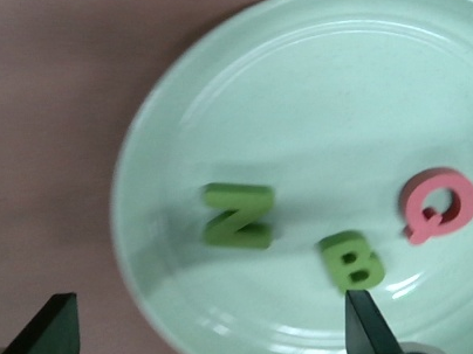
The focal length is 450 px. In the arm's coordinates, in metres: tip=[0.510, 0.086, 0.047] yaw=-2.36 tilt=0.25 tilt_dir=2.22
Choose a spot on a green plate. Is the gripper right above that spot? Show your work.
Green plate: at (356, 96)
Where the gripper would land: (219, 232)
Offset right in the image ≈ 0.058 m
Offset up in the image ≈ 0.061 m
Image right, in the arm's axes = (cos(yaw), sin(yaw)) = (cos(-2.36), sin(-2.36)) = (-0.710, -0.704)
Image up, in the arm's axes = (-sin(yaw), cos(yaw)) = (0.704, -0.710)
Move = offset right · image right + offset up · image up = 0.058 · (-0.710, -0.704) + 0.061 · (0.704, -0.710) = (0.002, -0.084) m
Goal = tip + move = (0.510, 0.086) + (0.002, -0.084) = (0.512, 0.002) m
Distance to move = √(0.002² + (-0.084)²) = 0.084 m
Lined up (within 0.02 m)? 0.084 ≥ 0.02, so no
